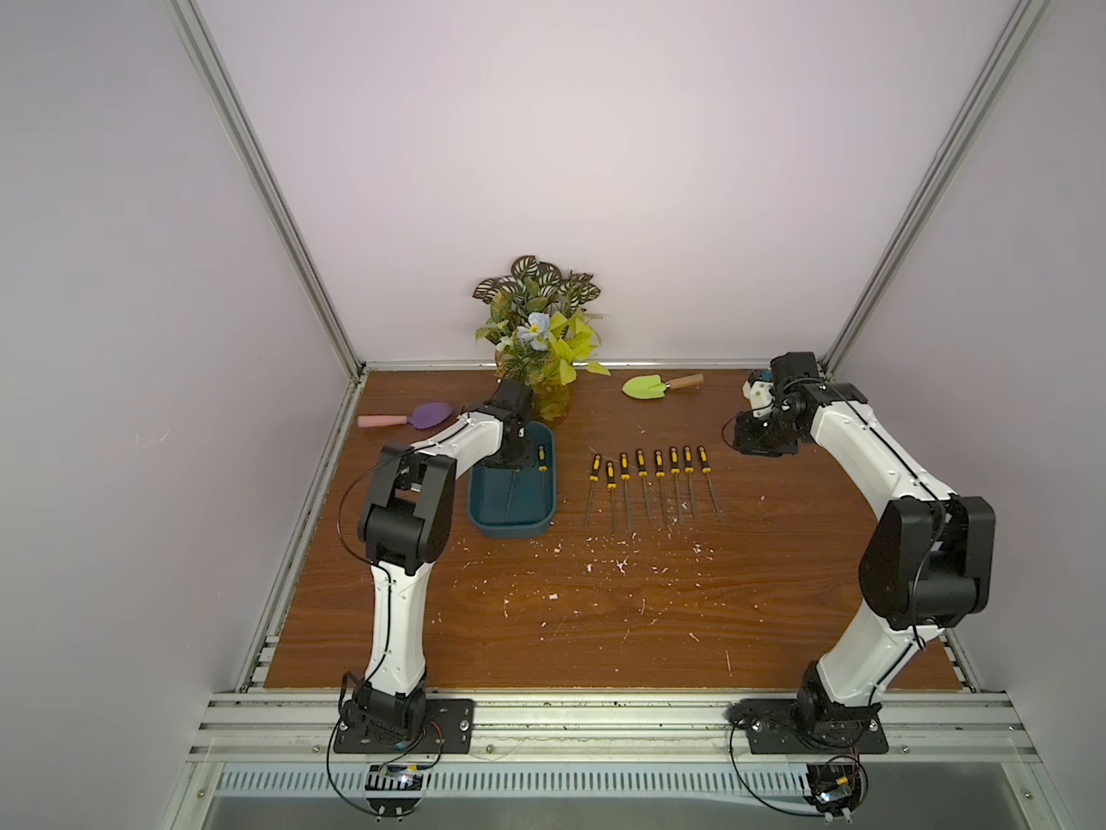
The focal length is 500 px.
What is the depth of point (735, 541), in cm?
95.3
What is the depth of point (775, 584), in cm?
89.7
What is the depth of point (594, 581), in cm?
89.9
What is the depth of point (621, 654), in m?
0.820
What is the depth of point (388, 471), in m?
0.589
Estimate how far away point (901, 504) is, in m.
0.486
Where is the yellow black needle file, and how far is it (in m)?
(598, 458), 1.051 m
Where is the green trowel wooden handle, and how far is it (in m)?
(650, 386), 1.190 m
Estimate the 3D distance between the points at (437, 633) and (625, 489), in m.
0.435
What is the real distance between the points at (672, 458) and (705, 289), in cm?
38.0
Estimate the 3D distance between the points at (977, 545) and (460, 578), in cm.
74.1
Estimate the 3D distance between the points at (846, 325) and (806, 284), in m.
0.161
